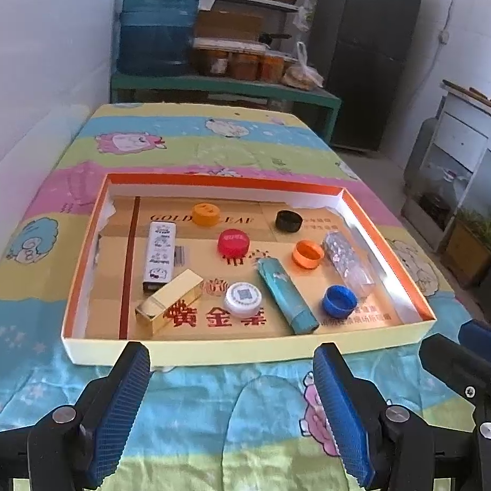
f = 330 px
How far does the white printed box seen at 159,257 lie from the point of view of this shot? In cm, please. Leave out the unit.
28.3
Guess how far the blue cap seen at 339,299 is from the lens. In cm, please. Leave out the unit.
29.1
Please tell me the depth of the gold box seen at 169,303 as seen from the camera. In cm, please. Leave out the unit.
24.4
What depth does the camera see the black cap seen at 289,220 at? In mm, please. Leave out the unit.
383
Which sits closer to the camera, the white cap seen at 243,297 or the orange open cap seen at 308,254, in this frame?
white cap
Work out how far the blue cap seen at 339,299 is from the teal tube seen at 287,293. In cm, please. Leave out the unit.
5.4
